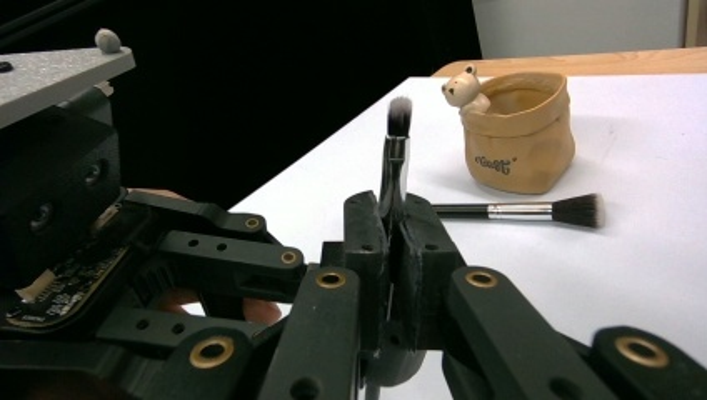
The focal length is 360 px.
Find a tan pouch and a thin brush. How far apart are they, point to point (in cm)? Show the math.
Tan pouch: pixel (519, 140), depth ≈ 26.2 cm
Thin brush: pixel (577, 210), depth ≈ 24.3 cm
Offset across the image ≈ 5.9 cm
Depth offset = 26.2 - 24.3 = 1.9 cm
Total distance = √(offset across the image² + depth offset²) = √(5.9² + 1.9²) = 6.2 cm
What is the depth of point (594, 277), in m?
0.218
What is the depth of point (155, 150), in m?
0.901
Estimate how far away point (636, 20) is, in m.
1.164
